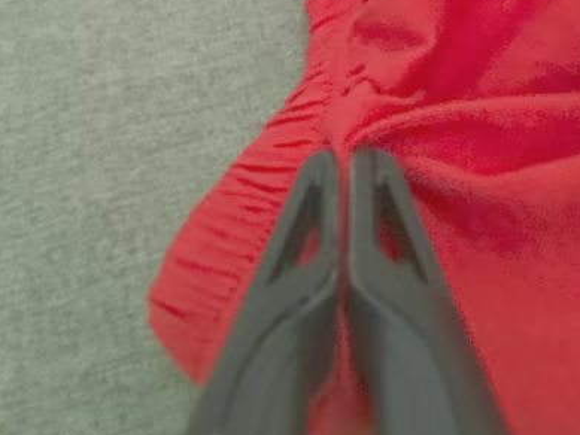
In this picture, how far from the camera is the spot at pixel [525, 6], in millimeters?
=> The spot at pixel [525, 6] sits about 141 mm away.
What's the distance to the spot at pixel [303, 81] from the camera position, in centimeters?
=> The spot at pixel [303, 81] sits about 16 cm away.
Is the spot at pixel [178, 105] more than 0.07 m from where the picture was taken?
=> yes
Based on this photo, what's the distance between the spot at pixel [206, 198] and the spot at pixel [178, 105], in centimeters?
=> Approximately 3 cm.
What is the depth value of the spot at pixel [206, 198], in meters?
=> Maybe 0.14 m.
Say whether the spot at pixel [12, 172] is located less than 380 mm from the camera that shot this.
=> yes
